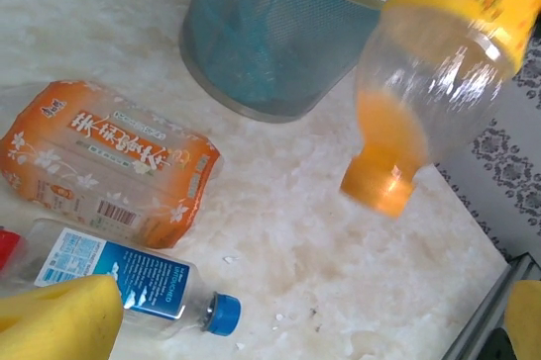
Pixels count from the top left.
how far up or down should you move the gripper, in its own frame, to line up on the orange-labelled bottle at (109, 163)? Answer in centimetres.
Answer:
The up/down move of the end effector in its own frame that lines it up with the orange-labelled bottle at (109, 163) is 5.7 centimetres down.
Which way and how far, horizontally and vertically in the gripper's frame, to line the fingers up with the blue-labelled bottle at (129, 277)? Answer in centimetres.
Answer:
Aligning the claw with the blue-labelled bottle at (129, 277) in the gripper's frame takes 12.6 centimetres to the left and 11.8 centimetres down.
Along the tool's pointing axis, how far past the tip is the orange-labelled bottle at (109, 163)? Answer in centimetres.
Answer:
For the fingertips to be even with the orange-labelled bottle at (109, 163), the arm must advance 18.1 centimetres.
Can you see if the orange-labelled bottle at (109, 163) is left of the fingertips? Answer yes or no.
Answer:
yes
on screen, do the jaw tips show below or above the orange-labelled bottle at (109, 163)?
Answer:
In the image, the jaw tips are below the orange-labelled bottle at (109, 163).
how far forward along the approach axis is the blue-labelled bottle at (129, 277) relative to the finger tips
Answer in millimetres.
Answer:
Only counting the approach direction, the blue-labelled bottle at (129, 277) is forward of the fingertip plane by 131 millimetres.
